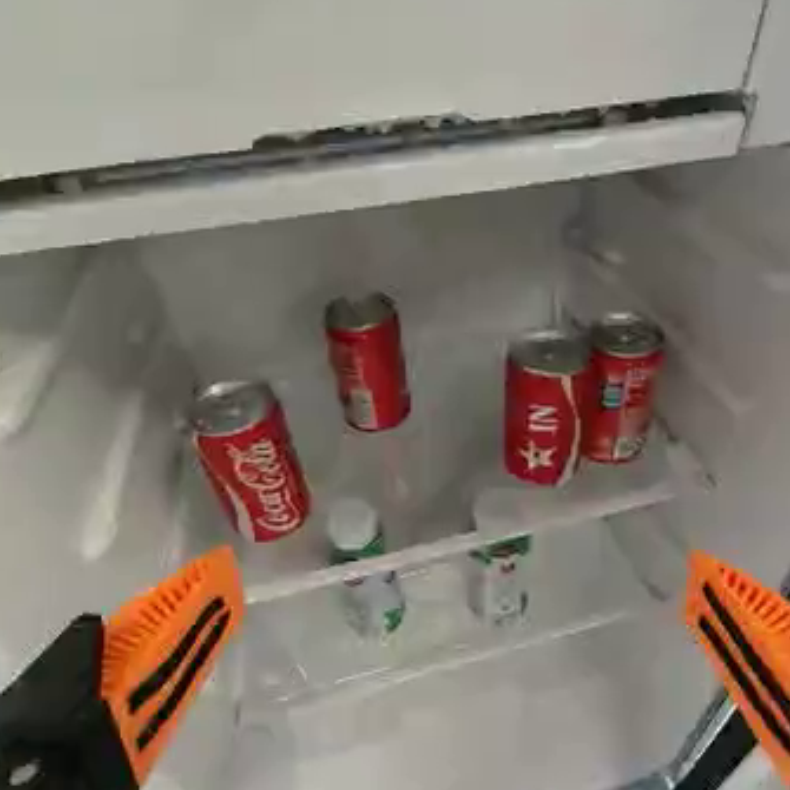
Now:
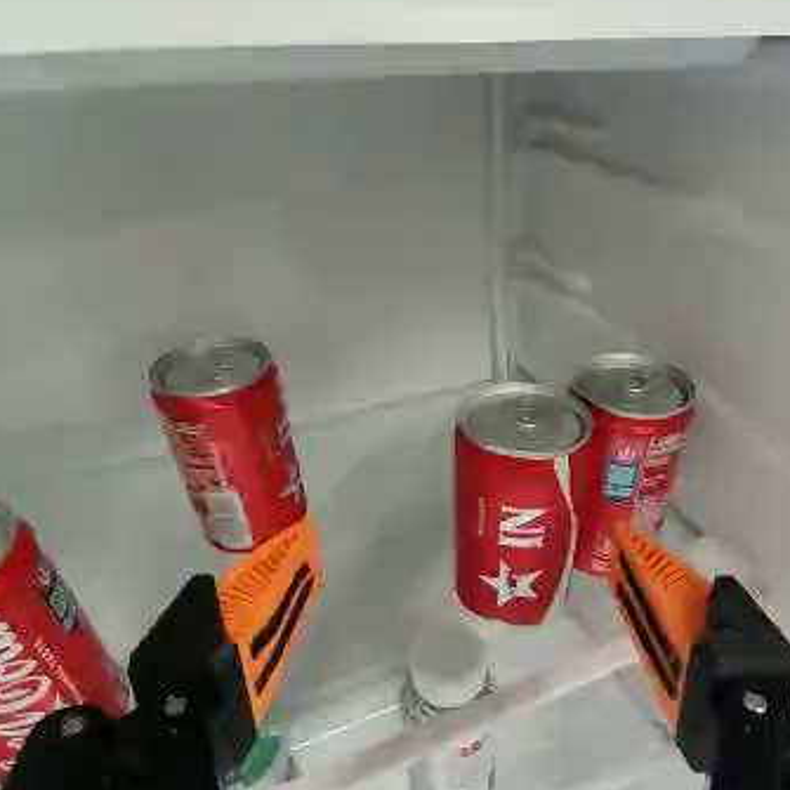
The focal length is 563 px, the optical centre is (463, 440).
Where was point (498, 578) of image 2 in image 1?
[528, 452]
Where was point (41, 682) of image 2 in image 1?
[281, 477]
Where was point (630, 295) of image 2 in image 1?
[642, 269]
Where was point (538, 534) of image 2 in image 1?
[553, 423]
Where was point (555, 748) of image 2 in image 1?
[572, 591]
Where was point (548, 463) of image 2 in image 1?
[558, 379]
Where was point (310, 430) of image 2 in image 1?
[420, 350]
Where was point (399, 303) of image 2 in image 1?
[480, 263]
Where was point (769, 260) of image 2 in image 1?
[717, 255]
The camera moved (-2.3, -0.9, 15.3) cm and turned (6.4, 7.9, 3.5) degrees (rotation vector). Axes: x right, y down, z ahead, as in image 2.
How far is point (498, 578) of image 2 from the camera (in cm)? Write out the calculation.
Match in image 1: (528, 452)
Lens distortion: small
Corrected for the turn = (528, 452) rotated by (-6.4, -7.9, -3.5) degrees = (453, 513)
Shift in y = 513 - 578 = -65 px
Pixels from centre = 513 - 440 = 73 px
Depth = (focal length × move down - pixels from centre × move ahead) / shift = (563 × (-0.9) - 73 × 15.3) / (-65) = (-506.7 - 1116.9) / (-65) = -1623.6 / (-65) = 25.0 cm
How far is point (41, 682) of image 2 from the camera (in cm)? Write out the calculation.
Match in image 1: (281, 477)
Lens distortion: small
Corrected for the turn = (281, 477) rotated by (-6.4, -7.9, -3.5) degrees = (192, 559)
Shift in x = 192 - 41 = 151 px
Pixels from centre = 192 - 463 = -271 px
Depth = (focal length × move right - pixels from centre × move ahead) / shift = (563 × (-2.3) - (-271) × 15.3) / 151 = (-1294.9 - (-4146.3)) / 151 = 2851.4 / 151 = 18.9 cm
